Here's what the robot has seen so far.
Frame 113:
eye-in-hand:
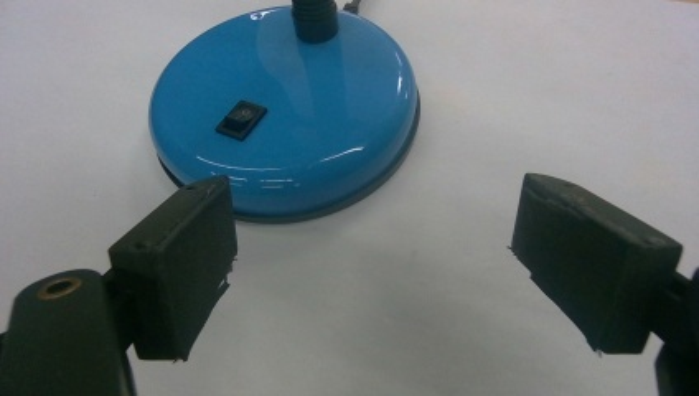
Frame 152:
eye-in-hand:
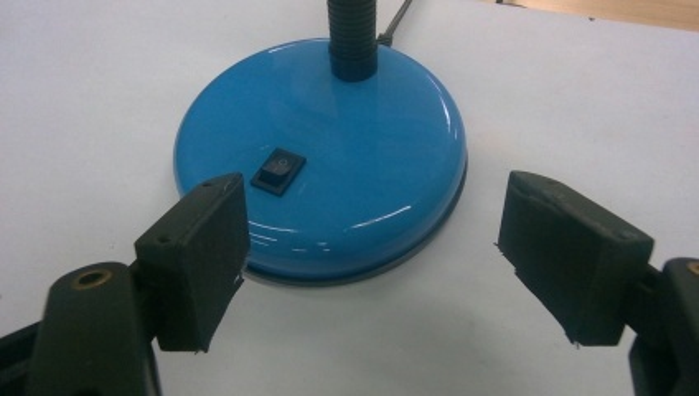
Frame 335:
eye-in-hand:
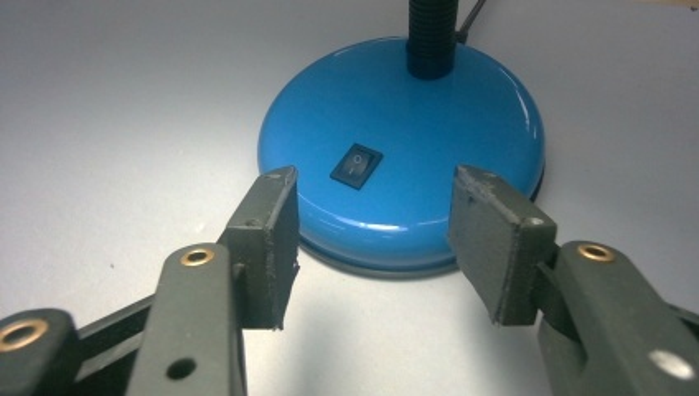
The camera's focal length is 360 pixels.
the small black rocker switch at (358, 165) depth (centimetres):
15.7
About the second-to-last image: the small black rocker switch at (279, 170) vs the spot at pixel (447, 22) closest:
small black rocker switch at (279, 170)
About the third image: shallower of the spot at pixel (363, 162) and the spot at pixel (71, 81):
spot at pixel (363, 162)
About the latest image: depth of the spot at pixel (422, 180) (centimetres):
15.0
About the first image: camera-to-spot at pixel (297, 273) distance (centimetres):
15.2
